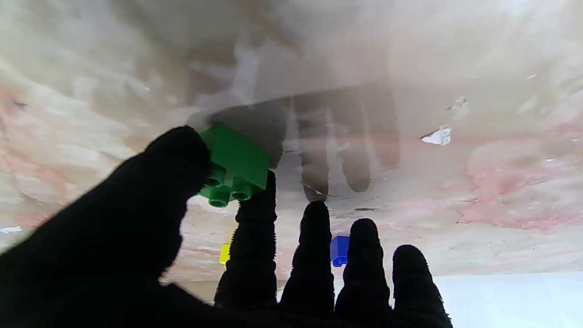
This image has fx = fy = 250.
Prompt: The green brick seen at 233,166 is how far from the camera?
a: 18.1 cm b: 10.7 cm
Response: b

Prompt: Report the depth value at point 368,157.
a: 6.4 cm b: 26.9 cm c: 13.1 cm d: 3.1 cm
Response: c

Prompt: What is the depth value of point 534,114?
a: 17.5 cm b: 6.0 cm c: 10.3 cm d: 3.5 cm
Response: c

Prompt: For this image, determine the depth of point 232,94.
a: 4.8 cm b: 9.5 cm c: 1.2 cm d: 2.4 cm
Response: b

